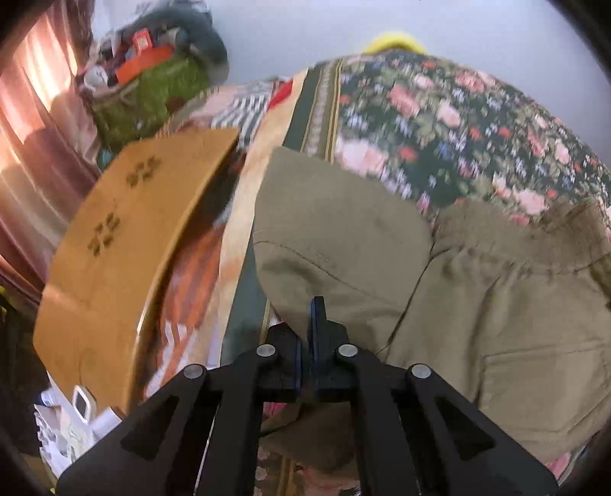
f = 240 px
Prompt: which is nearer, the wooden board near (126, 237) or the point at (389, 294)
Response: point at (389, 294)

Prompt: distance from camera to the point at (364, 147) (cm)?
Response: 21.5

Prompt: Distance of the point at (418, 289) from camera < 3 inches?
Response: no

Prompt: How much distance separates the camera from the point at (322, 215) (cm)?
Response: 12.9

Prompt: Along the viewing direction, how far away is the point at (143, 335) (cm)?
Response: 19.3

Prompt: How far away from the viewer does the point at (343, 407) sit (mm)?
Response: 86

